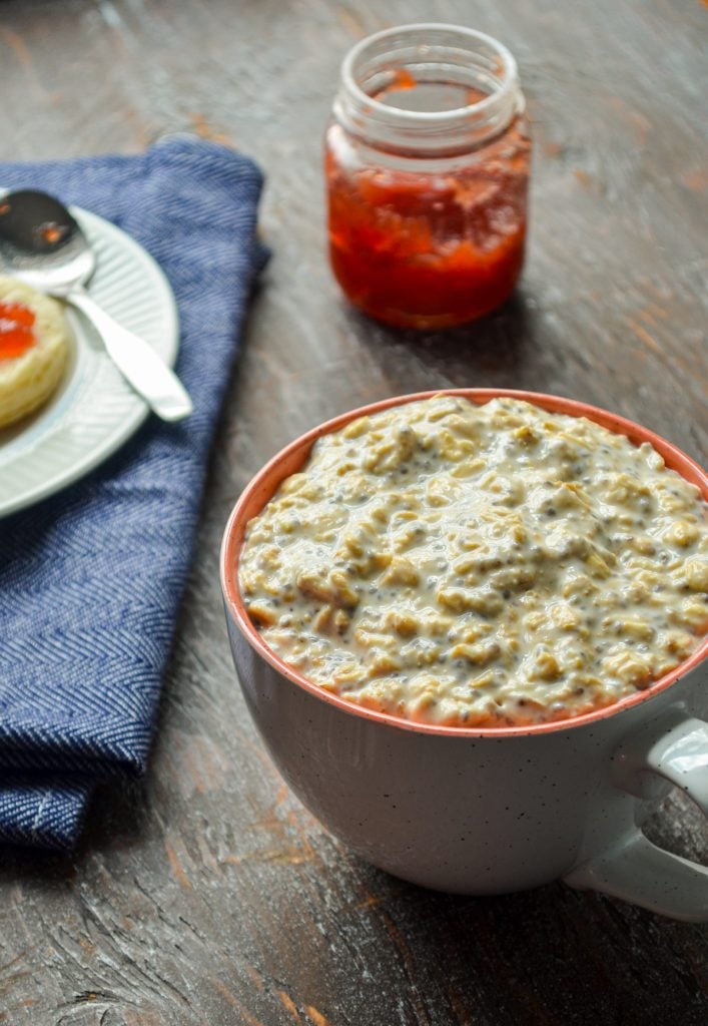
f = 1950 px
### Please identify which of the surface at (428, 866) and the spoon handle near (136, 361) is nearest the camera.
the surface at (428, 866)

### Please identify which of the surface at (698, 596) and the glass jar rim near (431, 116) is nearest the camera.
the surface at (698, 596)

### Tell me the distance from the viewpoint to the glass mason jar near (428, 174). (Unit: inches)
roughly 22.8 inches

